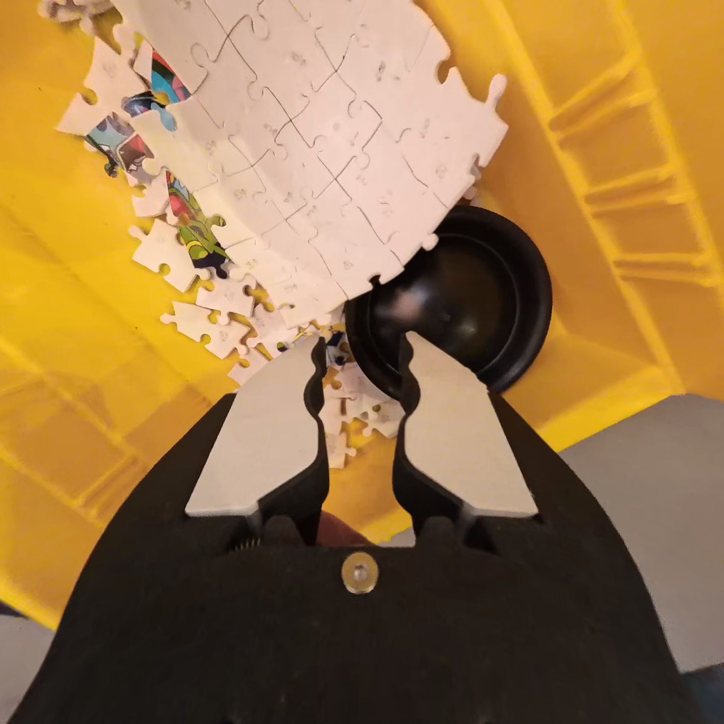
[request] What's the distance to pixel (374, 440) from the camera position? I need it in cm. Roughly is fine. Tell me briefly.
[reply] Approximately 18 centimetres.
[request] Pixel (402, 230) and pixel (464, 585): which one is nearer to the camera? Tell me briefly.
[reply] Should be pixel (464, 585).
[request] How far off is pixel (135, 669) from whoever took this picture? I need it in cm. Roughly is fine. Tell me briefly.
[reply] Pixel (135, 669) sits about 4 centimetres away.
